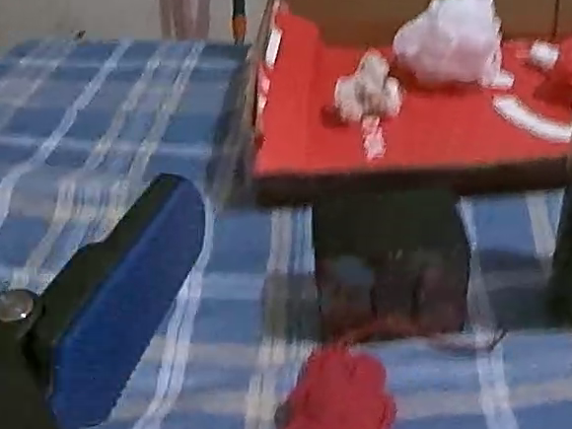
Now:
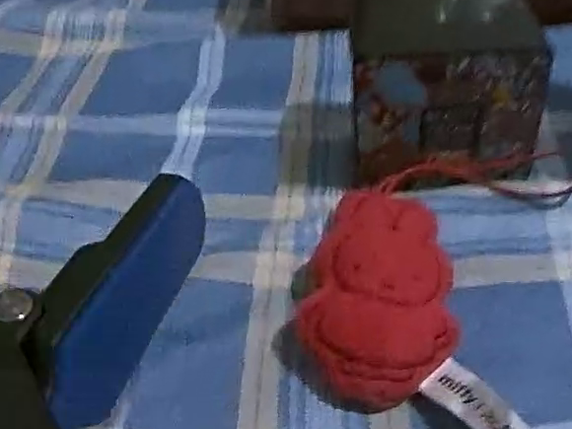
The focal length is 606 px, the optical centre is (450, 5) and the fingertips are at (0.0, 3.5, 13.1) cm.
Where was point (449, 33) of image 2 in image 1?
[388, 232]
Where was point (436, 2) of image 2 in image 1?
[380, 203]
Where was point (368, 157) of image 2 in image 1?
[331, 320]
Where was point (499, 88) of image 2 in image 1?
[430, 271]
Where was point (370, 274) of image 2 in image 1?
[332, 411]
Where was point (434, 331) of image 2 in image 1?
out of view
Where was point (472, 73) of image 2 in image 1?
[408, 260]
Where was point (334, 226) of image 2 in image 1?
[305, 376]
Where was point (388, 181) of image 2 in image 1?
[349, 336]
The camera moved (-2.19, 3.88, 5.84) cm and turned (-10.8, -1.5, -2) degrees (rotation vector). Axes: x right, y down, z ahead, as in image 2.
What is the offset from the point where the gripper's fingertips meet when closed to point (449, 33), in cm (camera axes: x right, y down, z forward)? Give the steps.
In image 1: (388, 232)
Lens distortion: too large to triangulate
Depth ~ 20.6 cm
Right of the camera = (x - centre x) * depth / focal length = (449 - 450) * 20.6 / 606 = 0.0 cm
Down from the camera = (y - centre y) * depth / focal length = (33 - 5) * 20.6 / 606 = 1.0 cm
From the fingertips = (right, down, depth) - fingertips = (0.0, 1.0, 20.6) - (0.0, 3.5, 13.1) = (0.0, -2.5, 7.5) cm
Between the fingers? no
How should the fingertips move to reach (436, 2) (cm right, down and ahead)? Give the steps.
In image 1: (380, 203)
Lens distortion: too large to triangulate
Depth ~ 22.2 cm
Right of the camera = (x - centre x) * depth / focal length = (436 - 450) * 22.2 / 606 = -0.5 cm
Down from the camera = (y - centre y) * depth / focal length = (2 - 5) * 22.2 / 606 = -0.1 cm
From the fingertips = (right, down, depth) - fingertips = (-0.5, -0.1, 22.2) - (0.0, 3.5, 13.1) = (-0.5, -3.6, 9.1) cm
Between the fingers? no
